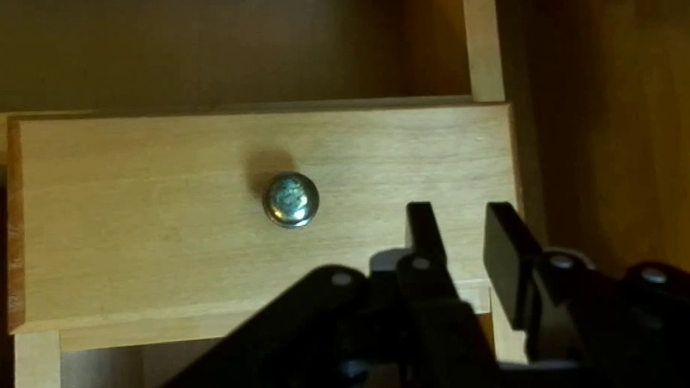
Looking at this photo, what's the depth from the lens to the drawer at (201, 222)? That's 23.8 cm.
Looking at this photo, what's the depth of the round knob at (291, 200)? That's 22.6 cm.
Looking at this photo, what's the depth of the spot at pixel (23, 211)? That's 22.9 cm.
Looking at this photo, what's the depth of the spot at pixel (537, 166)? That's 42.9 cm.
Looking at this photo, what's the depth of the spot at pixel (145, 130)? That's 23.7 cm.
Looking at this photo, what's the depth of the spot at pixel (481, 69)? That's 27.3 cm.
